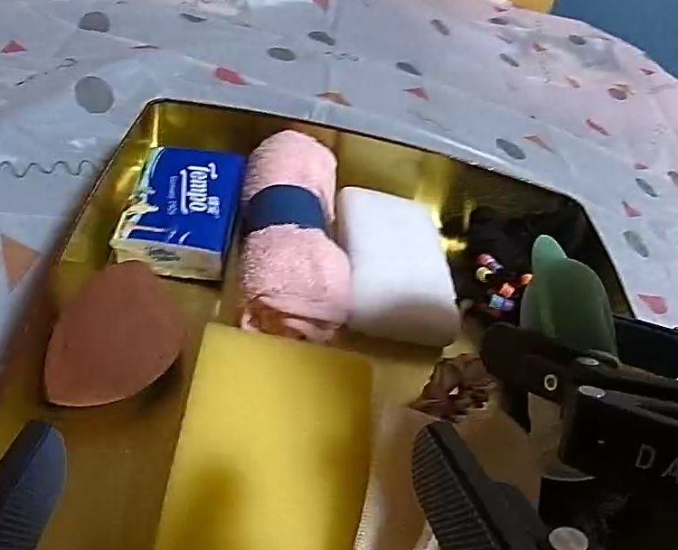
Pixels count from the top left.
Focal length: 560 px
Tell me: the spot at pixel (277, 404) or the spot at pixel (61, 157), which is nearer the camera? spot at pixel (277, 404)
camera to the spot at pixel (463, 373) distance pls
Answer in cm. Just the number. 20.8
Can you see whether the spot at pixel (40, 357) or the spot at pixel (235, 340) is farther from the camera? spot at pixel (235, 340)
Compare the depth of the spot at pixel (176, 462) and the spot at pixel (602, 17). Which is farther? spot at pixel (602, 17)
what is distance between the spot at pixel (40, 357) and the spot at pixel (235, 340)
Answer in cm. Just the number. 7.5
